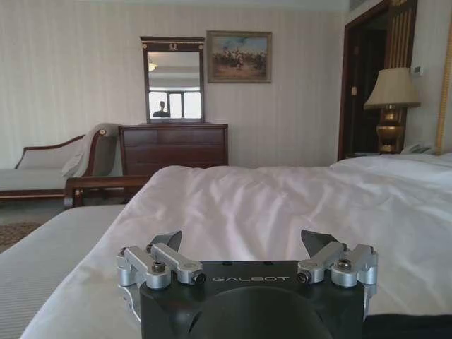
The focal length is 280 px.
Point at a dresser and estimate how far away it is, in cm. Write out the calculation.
Position in the image: (151, 146)
Opposite edges: (121, 151), (226, 143)
Span in pixels = sqrt((226 - 121)^2 + (151 - 143)^2) = 105 px
Real span: about 113.0 cm
Distance from the camera = focal length * real span / span in pixels = 280 * 113.0 / 105 = 301.3 cm
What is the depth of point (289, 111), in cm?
364.0
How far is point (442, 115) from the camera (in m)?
2.180
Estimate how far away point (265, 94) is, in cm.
356.6
